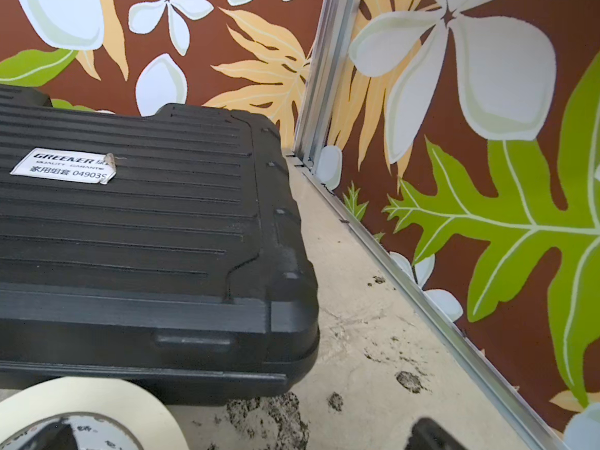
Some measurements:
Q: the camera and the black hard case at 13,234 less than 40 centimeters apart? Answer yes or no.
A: yes
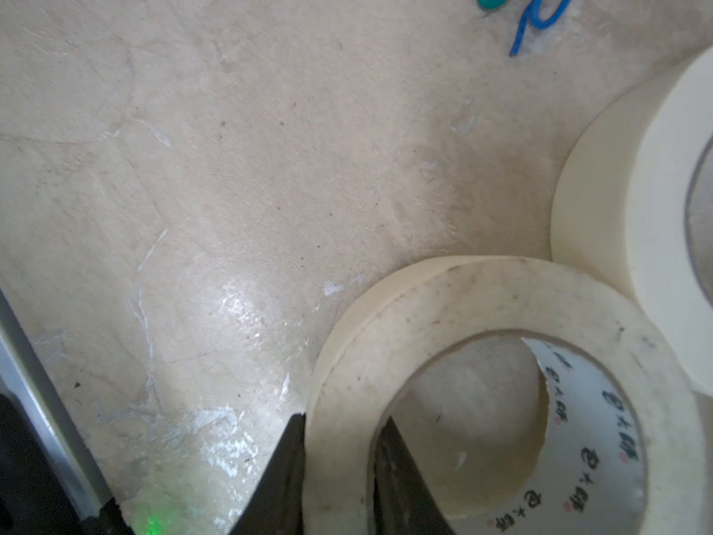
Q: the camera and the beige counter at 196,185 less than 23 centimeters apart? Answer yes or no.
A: yes
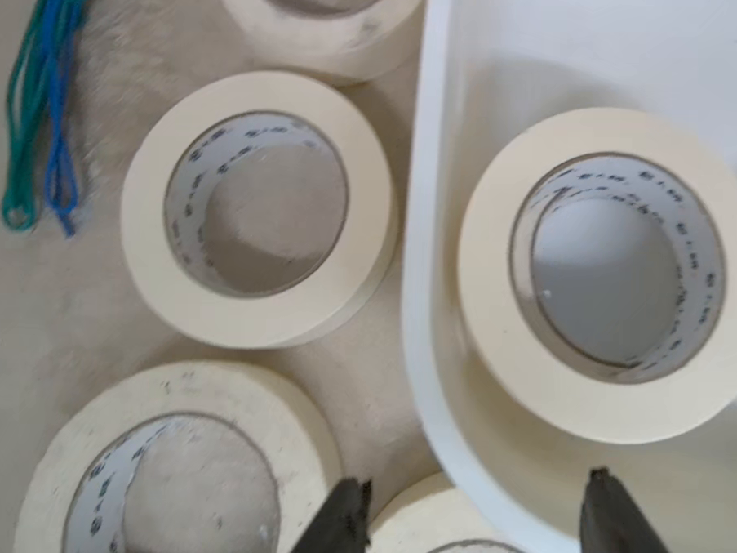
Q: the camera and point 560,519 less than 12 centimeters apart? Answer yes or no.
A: no
